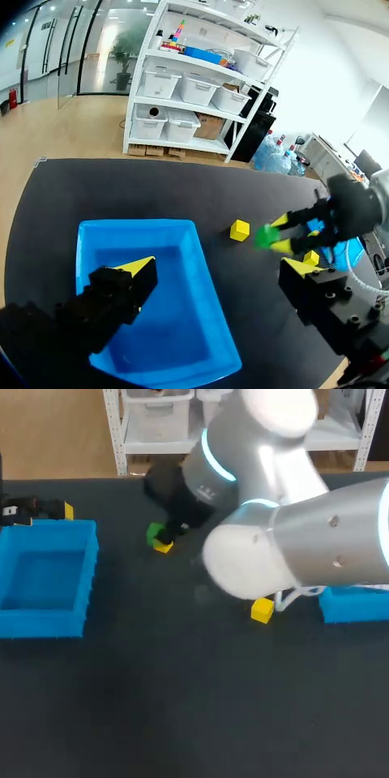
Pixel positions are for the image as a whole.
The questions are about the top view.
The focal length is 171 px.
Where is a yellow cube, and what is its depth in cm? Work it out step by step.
Pixel: (239, 230)
Opposite edges: (237, 240), (243, 220)
Apparent size = √((243 − 237)² + (240 − 220)²) = 21 px
Physical size ≈ 4.4 cm
Depth = focal length × physical size ÷ apparent size = 171 × 4.4 ÷ 21 = 35.8 cm
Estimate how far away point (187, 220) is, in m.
0.252
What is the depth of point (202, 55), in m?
0.971
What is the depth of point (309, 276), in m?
0.071
